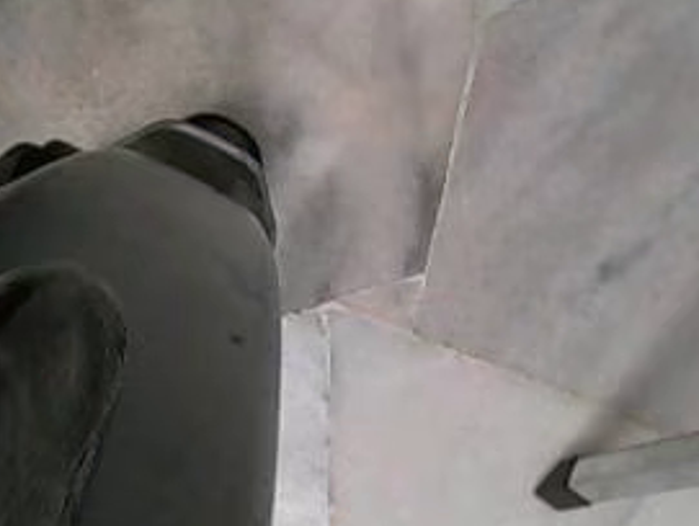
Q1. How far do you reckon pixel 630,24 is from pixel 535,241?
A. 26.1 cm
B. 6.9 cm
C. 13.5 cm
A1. C

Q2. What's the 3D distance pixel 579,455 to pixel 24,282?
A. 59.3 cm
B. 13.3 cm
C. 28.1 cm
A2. A

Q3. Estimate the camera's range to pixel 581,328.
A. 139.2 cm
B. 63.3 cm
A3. B

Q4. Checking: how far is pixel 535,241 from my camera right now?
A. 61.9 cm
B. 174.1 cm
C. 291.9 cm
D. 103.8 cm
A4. A

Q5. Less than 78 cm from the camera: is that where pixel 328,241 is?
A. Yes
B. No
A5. A

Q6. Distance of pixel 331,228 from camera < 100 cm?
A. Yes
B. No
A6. A

